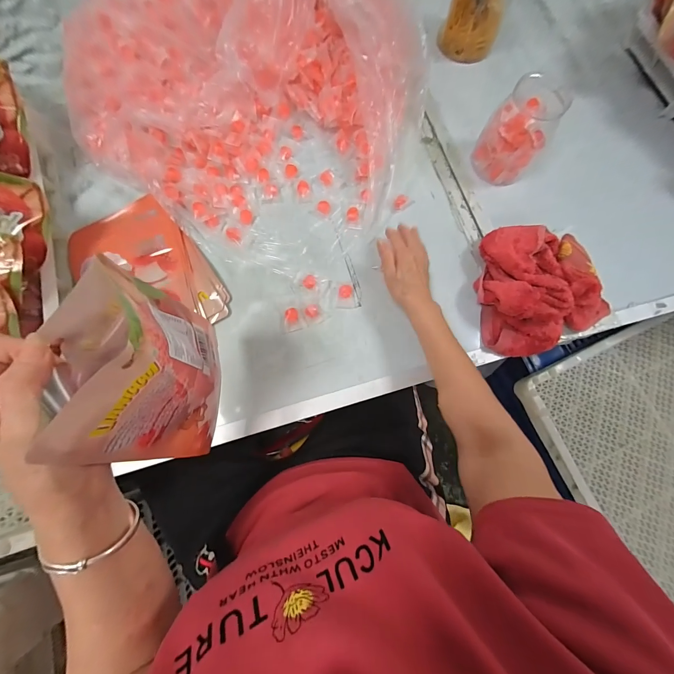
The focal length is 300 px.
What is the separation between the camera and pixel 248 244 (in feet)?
1.639

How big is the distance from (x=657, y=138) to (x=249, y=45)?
0.780 meters

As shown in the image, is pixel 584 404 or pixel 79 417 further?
pixel 584 404

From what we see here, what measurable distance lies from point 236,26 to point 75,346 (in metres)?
0.568

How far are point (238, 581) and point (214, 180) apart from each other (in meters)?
0.542

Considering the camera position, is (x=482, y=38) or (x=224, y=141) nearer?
(x=224, y=141)

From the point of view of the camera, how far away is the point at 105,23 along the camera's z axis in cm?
49.7

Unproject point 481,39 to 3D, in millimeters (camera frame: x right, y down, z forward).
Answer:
(280, -575, 590)

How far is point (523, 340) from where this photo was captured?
1.485 ft

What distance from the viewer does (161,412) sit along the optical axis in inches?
9.81

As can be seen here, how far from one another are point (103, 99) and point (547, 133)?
0.709 metres

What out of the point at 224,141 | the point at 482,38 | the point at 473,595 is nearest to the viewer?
the point at 473,595

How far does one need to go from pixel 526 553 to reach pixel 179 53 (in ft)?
2.571

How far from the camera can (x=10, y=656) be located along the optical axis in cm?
33.4

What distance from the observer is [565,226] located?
76.9cm

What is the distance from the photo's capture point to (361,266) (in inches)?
19.84

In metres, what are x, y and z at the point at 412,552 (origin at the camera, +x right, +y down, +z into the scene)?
(0.053, 0.153, 0.216)

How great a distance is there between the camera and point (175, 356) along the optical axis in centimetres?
23.8

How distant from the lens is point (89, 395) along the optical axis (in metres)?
0.183

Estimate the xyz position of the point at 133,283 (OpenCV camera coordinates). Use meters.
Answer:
(-0.156, -0.041, 0.233)

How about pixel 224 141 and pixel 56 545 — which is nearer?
pixel 56 545

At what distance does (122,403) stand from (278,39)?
0.558m

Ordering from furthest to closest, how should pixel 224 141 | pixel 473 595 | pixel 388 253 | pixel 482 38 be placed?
pixel 482 38
pixel 224 141
pixel 388 253
pixel 473 595
